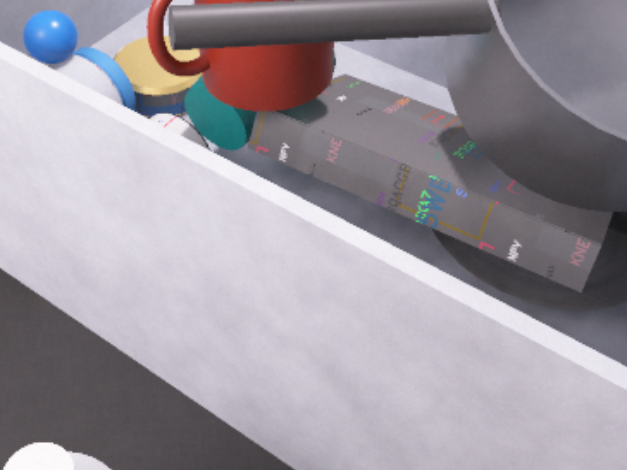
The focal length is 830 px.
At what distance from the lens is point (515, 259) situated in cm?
50.5

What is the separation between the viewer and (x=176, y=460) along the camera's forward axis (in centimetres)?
52.3

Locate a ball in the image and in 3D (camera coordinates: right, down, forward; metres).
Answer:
(50, 37), at (-0.203, -0.152, 0.613)

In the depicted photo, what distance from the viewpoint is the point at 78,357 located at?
1.846ft

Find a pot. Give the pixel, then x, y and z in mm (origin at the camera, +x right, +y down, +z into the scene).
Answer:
(620, 18), at (205, -145, 556)

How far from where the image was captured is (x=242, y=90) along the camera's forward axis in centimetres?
51.7

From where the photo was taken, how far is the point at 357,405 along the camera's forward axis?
437 millimetres
